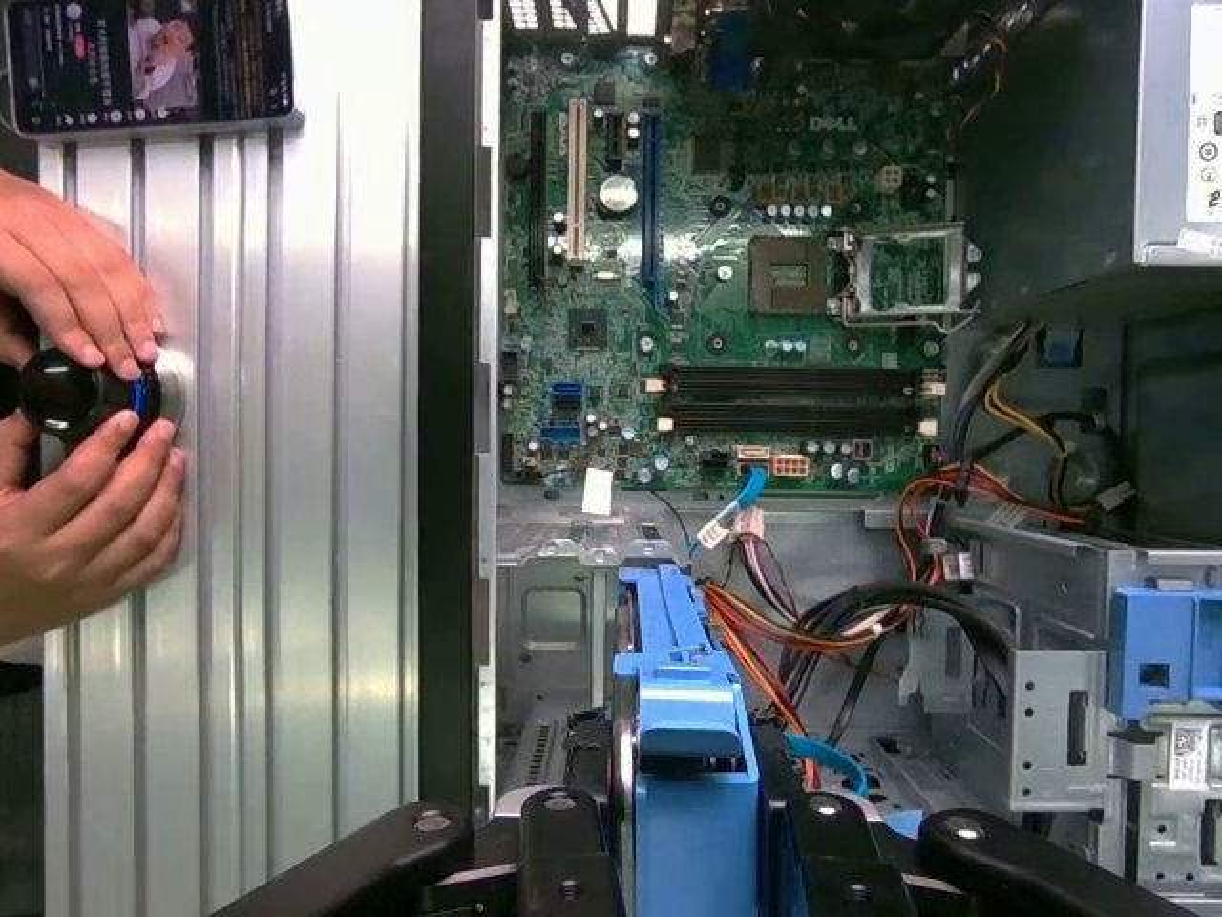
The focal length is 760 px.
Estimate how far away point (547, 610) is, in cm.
43.8
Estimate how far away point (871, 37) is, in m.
0.34
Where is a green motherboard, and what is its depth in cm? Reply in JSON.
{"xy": [676, 348], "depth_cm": 41.7}
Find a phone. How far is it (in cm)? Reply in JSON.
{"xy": [96, 65], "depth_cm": 42.1}
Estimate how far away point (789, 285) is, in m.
0.41
